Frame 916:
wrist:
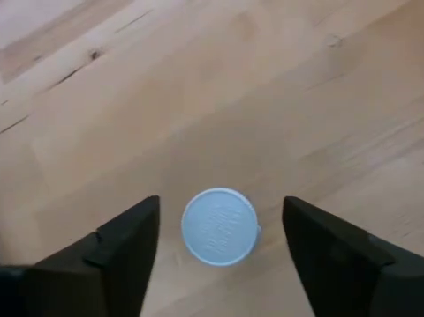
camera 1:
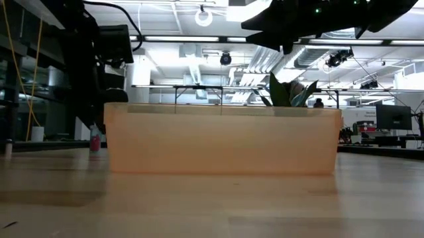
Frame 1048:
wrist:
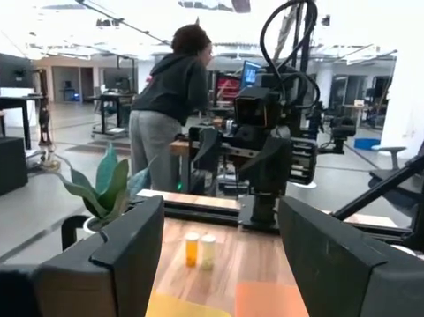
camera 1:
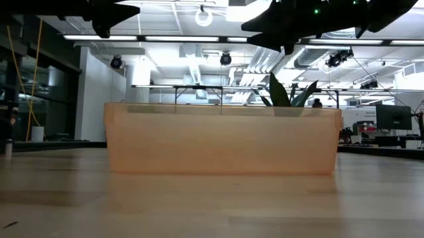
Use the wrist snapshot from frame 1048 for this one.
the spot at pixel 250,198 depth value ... 0.857 metres
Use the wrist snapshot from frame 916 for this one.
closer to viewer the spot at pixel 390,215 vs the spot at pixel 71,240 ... the spot at pixel 390,215
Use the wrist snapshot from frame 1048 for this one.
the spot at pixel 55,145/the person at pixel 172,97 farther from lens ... the spot at pixel 55,145
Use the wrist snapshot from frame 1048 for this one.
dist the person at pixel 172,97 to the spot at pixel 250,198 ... 1.167 metres
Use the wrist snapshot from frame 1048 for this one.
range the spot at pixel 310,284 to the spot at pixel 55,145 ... 5.637 metres
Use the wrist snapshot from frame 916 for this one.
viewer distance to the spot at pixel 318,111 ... 0.162 metres
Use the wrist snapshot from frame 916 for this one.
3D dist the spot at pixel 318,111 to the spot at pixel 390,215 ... 0.067 metres
